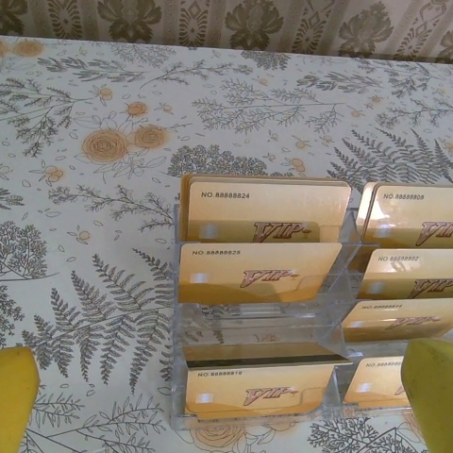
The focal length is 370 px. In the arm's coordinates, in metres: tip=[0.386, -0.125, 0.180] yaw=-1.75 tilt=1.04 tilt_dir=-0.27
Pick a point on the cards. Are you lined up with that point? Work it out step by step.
Cards: at (260, 268)
Spot straight below the gripper: (178, 425)
Error right in the picture ~ 0.036 m
Error up in the picture ~ 0.070 m
Picture right, in the arm's axes = (cos(yaw), sin(yaw)) = (cos(-1.75), sin(-1.75)) = (-0.178, -0.984)
Picture up, in the arm's axes = (-sin(yaw), cos(yaw)) = (0.984, -0.178)
Move = error right * picture right + error up * picture up = 0.036 * (-0.178, -0.984) + 0.070 * (0.984, -0.178) = (0.062, -0.048) m
Goal = tip + move = (0.386, -0.125) + (0.062, -0.048) = (0.448, -0.173) m
Distance to move = sqrt(0.062**2 + (-0.048)**2) = 0.078 m
Lined up (within 0.02 m)? 0.078 >= 0.02, so no
